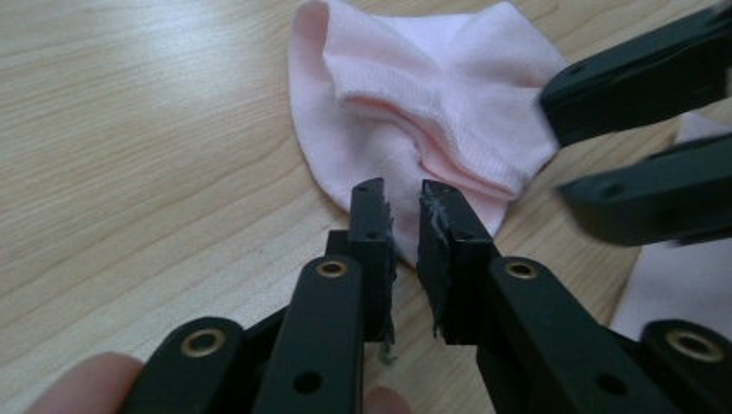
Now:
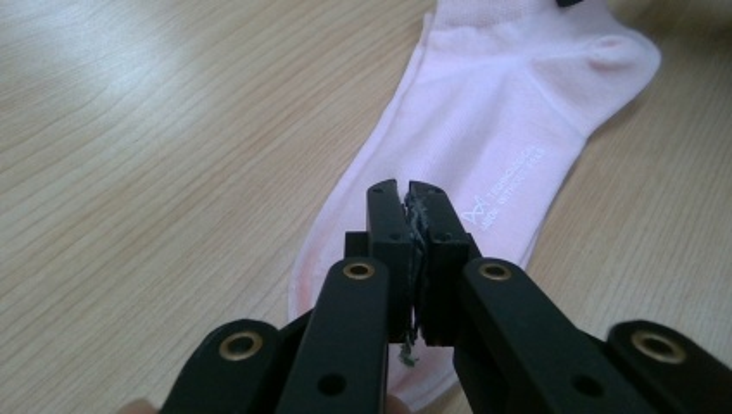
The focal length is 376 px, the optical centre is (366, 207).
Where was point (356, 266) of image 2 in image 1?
on the gripper
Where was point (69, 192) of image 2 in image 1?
[240, 292]
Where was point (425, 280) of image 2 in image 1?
on the gripper
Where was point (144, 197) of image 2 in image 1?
hidden
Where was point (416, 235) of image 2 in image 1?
on the gripper
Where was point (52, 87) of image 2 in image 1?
[221, 126]
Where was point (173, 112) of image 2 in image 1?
hidden
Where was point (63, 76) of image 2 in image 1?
[233, 114]
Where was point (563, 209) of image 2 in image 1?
out of view
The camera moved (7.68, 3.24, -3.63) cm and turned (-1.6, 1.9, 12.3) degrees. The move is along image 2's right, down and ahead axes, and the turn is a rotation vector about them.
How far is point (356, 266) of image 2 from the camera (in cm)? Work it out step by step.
In image 1: it moves with the camera, so can't triangulate
Depth: about 7.5 cm
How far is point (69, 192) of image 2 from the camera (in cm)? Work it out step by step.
In image 1: (240, 292)
Lens distortion: small
Without the rotation = (240, 292) rotated by (1.6, -1.9, -12.3) degrees = (247, 308)
Shift in x = 247 - 69 = 178 px
Pixels from centre = 247 - 366 = -119 px
Depth = (focal length * move right - pixels from centre * move ahead) / shift = (376 * 7.68 - (-119) * (-3.63)) / 178 = (2887.68 - 431.97) / 178 = 2455.71 / 178 = 13.8 cm
